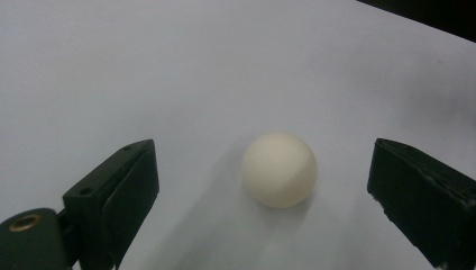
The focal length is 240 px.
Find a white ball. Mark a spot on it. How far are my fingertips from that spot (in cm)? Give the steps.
Where the fingertips would meet: pixel (258, 151), depth ~ 11.4 cm
White ball: pixel (280, 164), depth ~ 11.5 cm
Ahead = object depth - fingertip depth = 11.5 - 11.4 = 0.1 cm
Right of the fingertips ~ 1.0 cm
Down from the fingertips ~ 0.7 cm
Straight-line distance = sqrt(ahead**2 + right**2 + down**2) = sqrt(0.1**2 + 1.0**2 + 0.7**2) = 1.2 cm
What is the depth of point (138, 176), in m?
0.079
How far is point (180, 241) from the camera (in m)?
0.124
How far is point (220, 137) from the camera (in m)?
0.167
